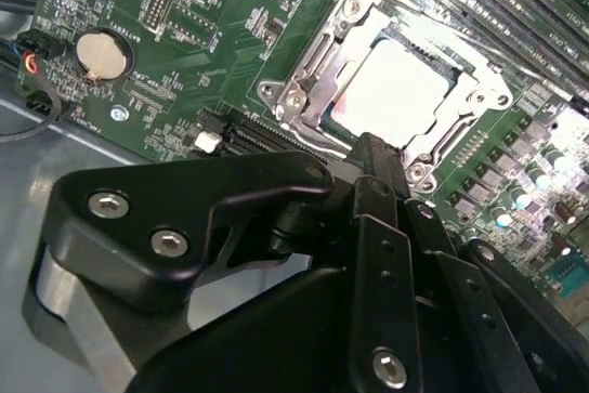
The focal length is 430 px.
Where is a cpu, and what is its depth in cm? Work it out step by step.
Pixel: (390, 91)
Edge pixels: (356, 74), (428, 128)
Apparent span = √((428 − 356)² + (128 − 74)²) = 90 px
True span ≈ 4.3 cm
Distance = focal length × true span / apparent span = 430 × 4.3 / 90 = 20.5 cm
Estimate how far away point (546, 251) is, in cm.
25.3
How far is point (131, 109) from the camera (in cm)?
19.8
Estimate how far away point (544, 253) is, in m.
0.254
